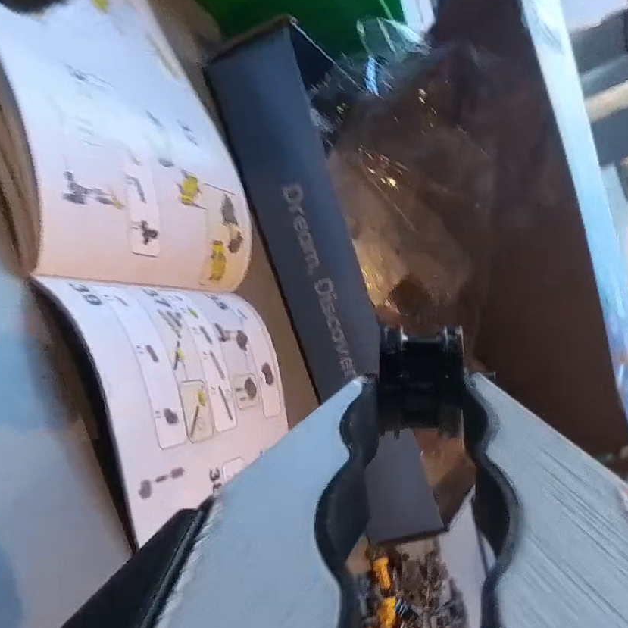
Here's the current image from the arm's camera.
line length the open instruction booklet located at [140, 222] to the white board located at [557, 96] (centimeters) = 23.7
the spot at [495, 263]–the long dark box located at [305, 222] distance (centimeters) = 16.1
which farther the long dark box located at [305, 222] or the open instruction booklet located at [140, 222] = long dark box
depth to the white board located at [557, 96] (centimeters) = 35.6
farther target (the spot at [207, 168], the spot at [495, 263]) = spot at [495, 263]
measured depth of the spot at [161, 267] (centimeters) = 29.3
